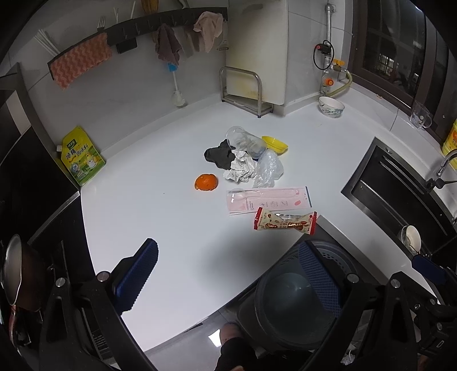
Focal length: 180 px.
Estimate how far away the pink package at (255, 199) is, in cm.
40.8
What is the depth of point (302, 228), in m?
0.313
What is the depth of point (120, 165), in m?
0.483
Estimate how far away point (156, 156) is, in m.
0.490
